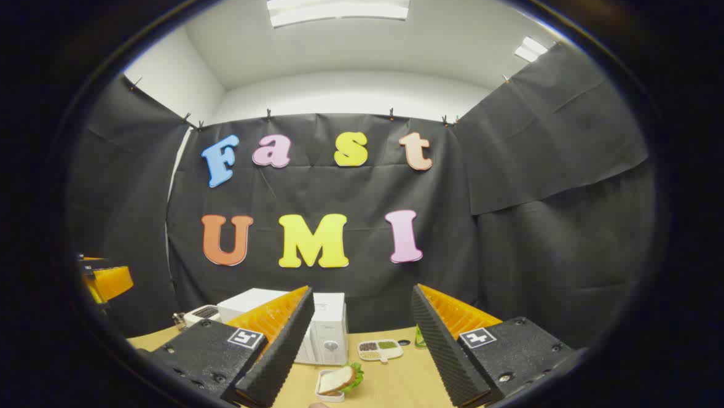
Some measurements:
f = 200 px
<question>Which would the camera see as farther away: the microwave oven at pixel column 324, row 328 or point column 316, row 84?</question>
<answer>Point column 316, row 84 is the more distant one.</answer>
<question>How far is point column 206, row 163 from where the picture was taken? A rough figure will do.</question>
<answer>It's 873 millimeters away.</answer>
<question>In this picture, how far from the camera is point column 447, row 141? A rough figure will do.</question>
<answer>Roughly 1194 millimeters from the viewpoint.</answer>
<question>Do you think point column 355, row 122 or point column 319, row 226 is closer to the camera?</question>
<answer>Point column 319, row 226, it seems.</answer>
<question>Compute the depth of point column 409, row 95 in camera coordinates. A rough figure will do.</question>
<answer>It's 1765 millimeters away.</answer>
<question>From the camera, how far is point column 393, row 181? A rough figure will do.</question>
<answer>I'd say 1094 millimeters.</answer>
